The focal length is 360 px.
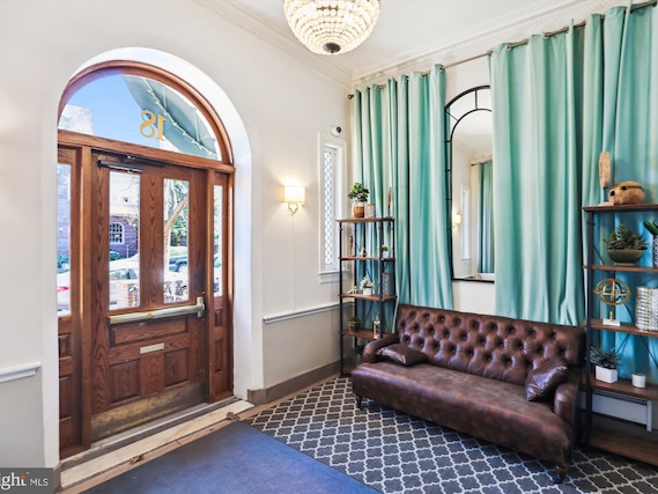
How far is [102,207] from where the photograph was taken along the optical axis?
2782mm

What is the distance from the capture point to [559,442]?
2.13 metres

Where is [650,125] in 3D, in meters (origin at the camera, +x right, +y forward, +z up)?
(2.33, 2.49, 0.88)

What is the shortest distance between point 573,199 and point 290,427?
294 centimetres

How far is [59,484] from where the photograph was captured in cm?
227

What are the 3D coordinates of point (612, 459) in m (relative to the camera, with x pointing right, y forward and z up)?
(1.97, 2.41, -1.48)

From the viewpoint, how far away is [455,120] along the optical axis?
363 centimetres

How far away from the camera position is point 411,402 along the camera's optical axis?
112 inches

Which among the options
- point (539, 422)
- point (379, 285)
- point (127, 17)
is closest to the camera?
point (539, 422)

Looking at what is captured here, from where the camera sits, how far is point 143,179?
3.02 meters

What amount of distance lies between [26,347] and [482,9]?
13.9ft

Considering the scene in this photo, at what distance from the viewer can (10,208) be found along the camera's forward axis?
2.14 metres

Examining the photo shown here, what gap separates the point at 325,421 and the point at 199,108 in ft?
9.84

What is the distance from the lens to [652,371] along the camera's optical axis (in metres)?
2.50

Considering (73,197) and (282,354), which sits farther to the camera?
(282,354)

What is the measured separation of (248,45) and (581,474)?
4.25 m

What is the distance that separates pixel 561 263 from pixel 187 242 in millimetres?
3233

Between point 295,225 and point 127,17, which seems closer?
point 127,17

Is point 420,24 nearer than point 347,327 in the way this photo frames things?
Yes

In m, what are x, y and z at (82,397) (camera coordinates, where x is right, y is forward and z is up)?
(-1.77, 2.66, -1.09)

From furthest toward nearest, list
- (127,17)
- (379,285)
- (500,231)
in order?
1. (379,285)
2. (500,231)
3. (127,17)

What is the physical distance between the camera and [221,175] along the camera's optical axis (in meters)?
3.51

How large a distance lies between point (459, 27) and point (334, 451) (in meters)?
3.86
